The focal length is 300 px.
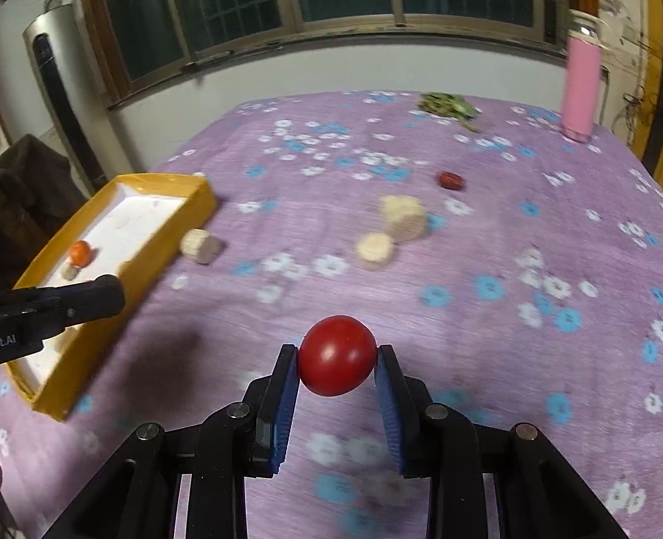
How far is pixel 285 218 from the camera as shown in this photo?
298 mm

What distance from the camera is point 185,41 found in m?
1.129

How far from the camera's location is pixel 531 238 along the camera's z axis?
0.232 meters

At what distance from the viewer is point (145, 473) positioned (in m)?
0.047

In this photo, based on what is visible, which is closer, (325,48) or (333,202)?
(333,202)

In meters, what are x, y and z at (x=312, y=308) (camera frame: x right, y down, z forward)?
(-0.014, 0.029, 0.220)

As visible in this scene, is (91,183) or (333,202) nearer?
(333,202)

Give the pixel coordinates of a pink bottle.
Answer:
[581,88]

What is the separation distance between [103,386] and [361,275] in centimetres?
24.2

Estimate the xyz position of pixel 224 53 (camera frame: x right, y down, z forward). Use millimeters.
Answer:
(-513, -1030, 1114)

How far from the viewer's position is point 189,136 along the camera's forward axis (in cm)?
150.7

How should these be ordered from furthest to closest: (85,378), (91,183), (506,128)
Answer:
(91,183) > (506,128) > (85,378)

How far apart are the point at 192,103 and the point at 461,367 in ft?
5.648

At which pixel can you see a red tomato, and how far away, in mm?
(337, 363), 103 mm

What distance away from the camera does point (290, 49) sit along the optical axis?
1.044 meters

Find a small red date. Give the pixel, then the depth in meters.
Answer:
(451, 180), 0.288 meters

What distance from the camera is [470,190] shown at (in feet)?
0.949

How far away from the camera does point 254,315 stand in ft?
0.734

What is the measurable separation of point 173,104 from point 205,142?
1.267 m

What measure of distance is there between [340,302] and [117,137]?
7.089 feet
